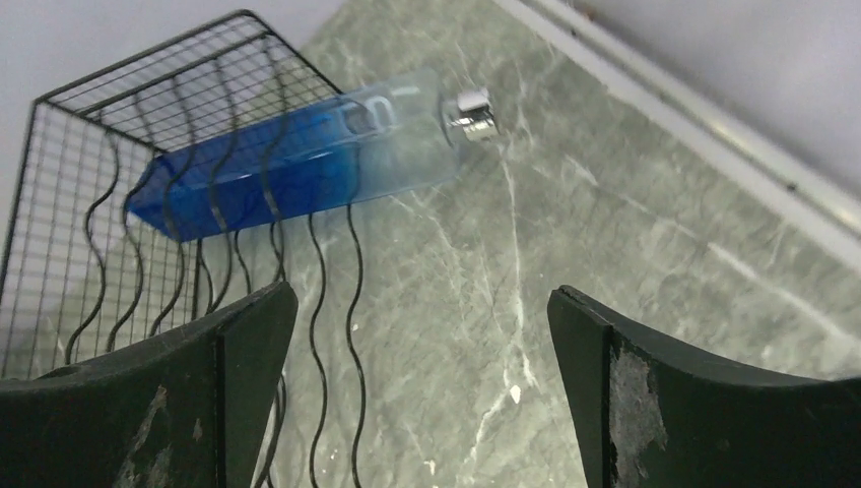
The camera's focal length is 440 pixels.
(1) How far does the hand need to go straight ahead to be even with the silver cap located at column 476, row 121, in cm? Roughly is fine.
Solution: 16 centimeters
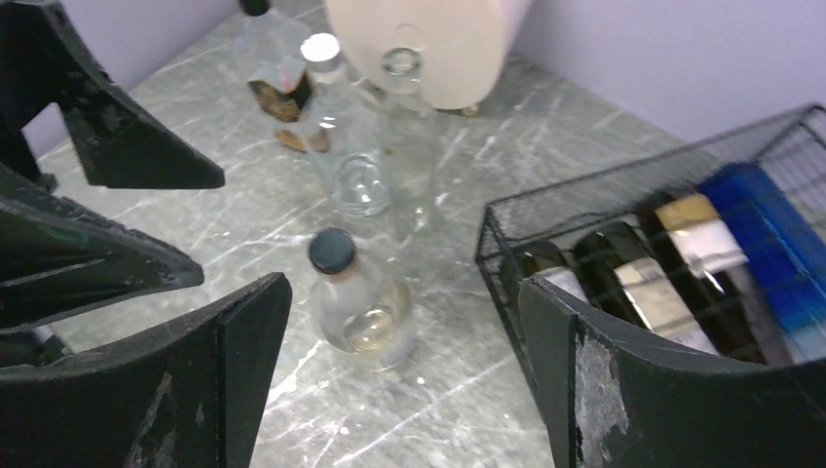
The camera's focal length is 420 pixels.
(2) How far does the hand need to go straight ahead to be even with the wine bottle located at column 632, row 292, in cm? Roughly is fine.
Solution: 14 centimeters
